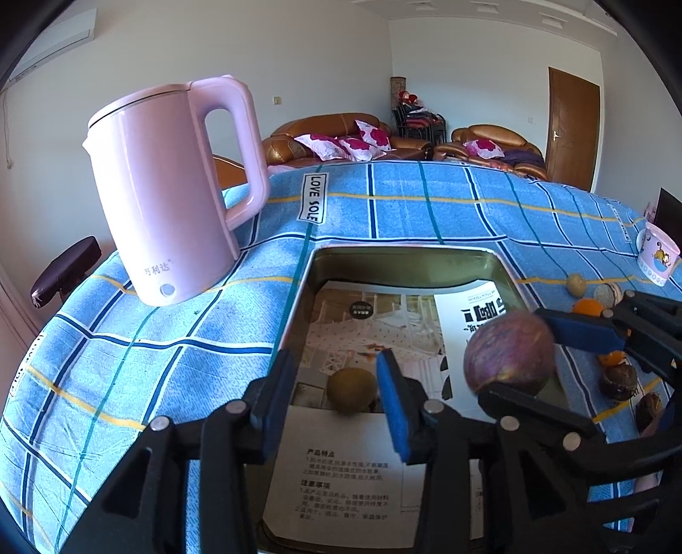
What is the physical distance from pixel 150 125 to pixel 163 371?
203 millimetres

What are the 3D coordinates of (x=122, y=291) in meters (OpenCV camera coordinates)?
(-0.263, 0.000, 0.246)

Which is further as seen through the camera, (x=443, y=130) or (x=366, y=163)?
(x=443, y=130)

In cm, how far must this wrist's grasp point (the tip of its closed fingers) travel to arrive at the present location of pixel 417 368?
6.5

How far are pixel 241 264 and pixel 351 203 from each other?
0.515 feet

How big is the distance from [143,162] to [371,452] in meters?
0.28

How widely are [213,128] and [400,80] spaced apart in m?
3.30

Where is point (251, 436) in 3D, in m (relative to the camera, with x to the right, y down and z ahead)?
(-0.026, 0.045, 0.069)

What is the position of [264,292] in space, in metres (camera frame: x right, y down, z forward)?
(-0.061, 0.001, 0.227)

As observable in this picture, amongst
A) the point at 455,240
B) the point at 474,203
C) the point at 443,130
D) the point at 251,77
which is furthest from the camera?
the point at 443,130

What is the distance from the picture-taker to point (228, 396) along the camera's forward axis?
150 millimetres

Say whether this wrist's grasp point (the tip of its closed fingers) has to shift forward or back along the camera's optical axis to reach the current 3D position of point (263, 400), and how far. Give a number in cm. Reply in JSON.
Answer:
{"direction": "back", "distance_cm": 4.8}

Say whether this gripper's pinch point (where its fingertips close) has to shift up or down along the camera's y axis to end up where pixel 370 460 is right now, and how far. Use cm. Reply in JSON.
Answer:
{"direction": "down", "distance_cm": 5.5}

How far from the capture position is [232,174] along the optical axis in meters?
0.92

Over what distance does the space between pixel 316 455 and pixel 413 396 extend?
0.240 feet

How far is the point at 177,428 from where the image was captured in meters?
0.07

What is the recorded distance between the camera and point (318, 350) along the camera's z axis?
7.01 inches

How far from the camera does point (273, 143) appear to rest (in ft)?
6.66

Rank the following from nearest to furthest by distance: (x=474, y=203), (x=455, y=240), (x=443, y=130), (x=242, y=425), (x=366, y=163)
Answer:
(x=242, y=425), (x=455, y=240), (x=474, y=203), (x=366, y=163), (x=443, y=130)

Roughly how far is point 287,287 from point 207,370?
103mm

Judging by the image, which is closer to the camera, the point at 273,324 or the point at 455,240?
the point at 273,324

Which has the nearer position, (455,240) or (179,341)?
(179,341)

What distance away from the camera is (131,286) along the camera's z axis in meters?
0.26

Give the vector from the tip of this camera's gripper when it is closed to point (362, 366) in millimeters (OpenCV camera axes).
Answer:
(19, 15, 35)

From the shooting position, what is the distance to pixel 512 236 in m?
0.28

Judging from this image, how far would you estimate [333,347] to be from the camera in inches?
7.08

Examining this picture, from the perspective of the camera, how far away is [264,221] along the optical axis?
0.33m
